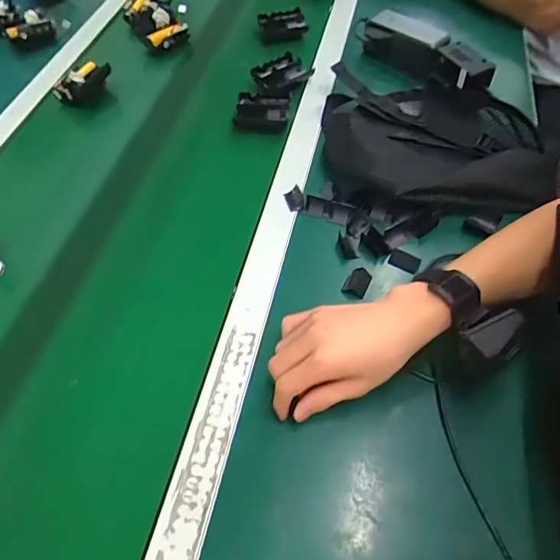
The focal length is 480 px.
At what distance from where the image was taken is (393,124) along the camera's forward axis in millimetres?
665

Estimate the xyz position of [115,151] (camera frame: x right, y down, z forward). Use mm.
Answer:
(-290, -225, 839)

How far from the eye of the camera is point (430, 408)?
0.43 meters

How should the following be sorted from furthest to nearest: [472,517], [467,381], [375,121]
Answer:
1. [375,121]
2. [467,381]
3. [472,517]

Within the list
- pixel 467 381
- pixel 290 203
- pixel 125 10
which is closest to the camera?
pixel 467 381

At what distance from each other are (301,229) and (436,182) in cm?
16.2

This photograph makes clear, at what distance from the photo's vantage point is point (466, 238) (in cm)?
55.5

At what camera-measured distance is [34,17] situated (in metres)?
0.82

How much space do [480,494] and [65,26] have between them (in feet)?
3.15

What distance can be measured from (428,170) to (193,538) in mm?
451

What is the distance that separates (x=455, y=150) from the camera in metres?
0.62

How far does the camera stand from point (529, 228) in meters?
0.45

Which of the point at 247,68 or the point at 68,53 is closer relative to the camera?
the point at 68,53

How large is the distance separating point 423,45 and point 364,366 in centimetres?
54.7

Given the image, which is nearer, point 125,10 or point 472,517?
point 472,517

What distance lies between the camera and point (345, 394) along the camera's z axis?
1.345ft

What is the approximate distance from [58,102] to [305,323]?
58.8cm

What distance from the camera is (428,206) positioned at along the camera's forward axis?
56.2 centimetres

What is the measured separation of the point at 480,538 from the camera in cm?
37.5

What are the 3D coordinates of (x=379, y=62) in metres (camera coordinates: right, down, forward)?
(0.160, -0.351, 0.770)

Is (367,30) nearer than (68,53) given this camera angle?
No

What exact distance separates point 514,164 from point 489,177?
46 millimetres

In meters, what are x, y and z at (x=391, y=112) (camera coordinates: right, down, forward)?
(0.161, -0.241, 0.688)
